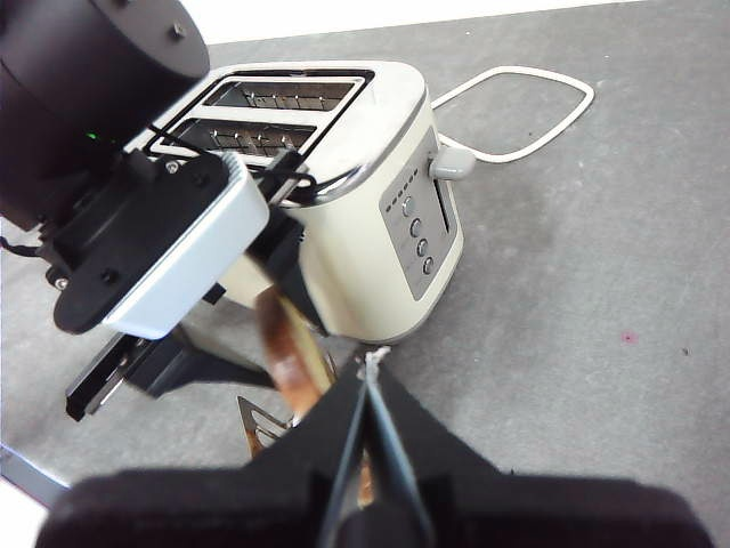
(1) Camera-to-point (302, 144) range?
1: 36 cm
2: 73 cm
Solution: 1: 36 cm
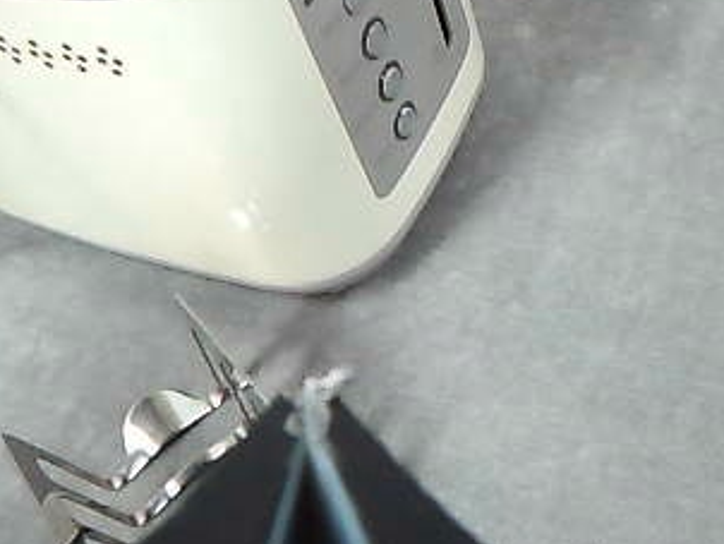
(2) Camera-to-point (106, 245) range?
1: 13 cm
2: 45 cm
3: 83 cm
4: 24 cm
Solution: 2: 45 cm
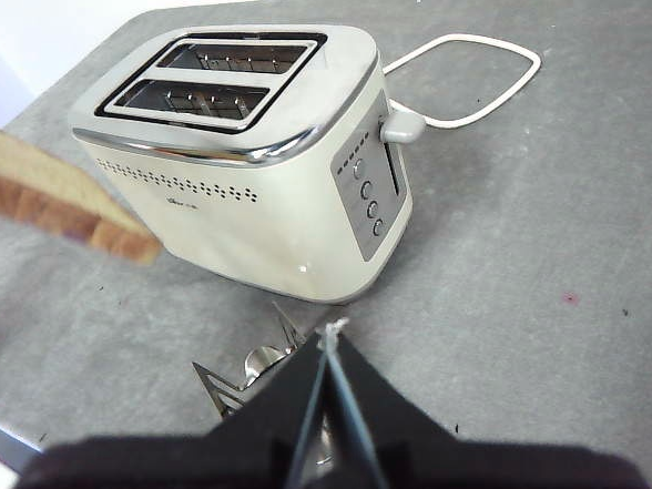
(3) Camera-to-point (520, 191) range?
1: 71 cm
2: 30 cm
3: 46 cm
4: 108 cm
Solution: 3: 46 cm
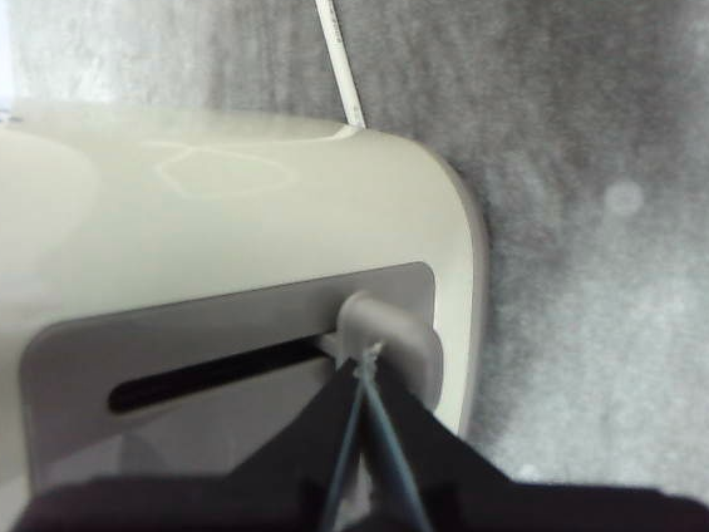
(4) Camera-to-point (512, 356) range?
1: 5 cm
2: 10 cm
3: 21 cm
Solution: 3: 21 cm
